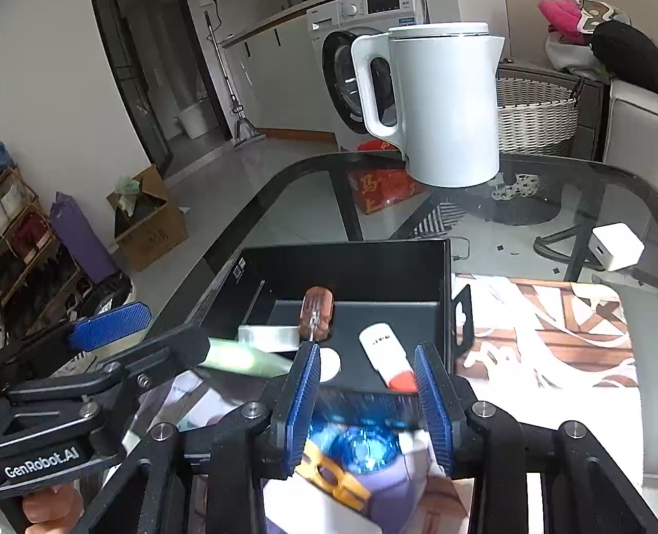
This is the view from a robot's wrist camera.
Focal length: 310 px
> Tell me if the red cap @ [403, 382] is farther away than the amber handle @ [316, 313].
No
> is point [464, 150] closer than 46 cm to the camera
Yes
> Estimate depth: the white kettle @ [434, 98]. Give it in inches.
12.8
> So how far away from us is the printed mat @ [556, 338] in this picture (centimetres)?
19.7
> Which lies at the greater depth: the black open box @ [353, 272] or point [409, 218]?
point [409, 218]
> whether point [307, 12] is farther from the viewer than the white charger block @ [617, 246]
Yes
